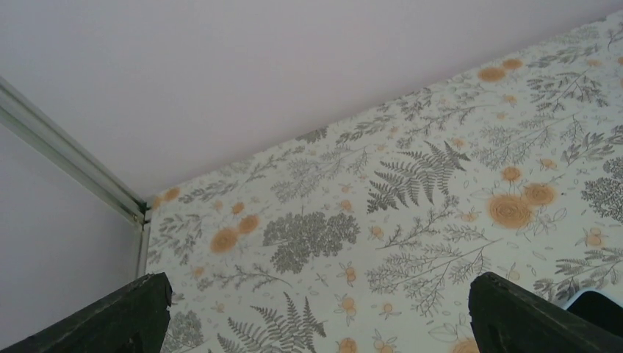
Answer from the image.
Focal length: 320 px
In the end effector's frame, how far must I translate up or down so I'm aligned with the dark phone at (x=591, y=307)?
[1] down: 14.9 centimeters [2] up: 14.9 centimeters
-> 1
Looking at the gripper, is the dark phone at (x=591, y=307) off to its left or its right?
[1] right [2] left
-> 1
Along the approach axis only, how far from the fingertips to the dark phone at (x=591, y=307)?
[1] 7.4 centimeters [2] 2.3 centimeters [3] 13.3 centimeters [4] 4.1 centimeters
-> 3
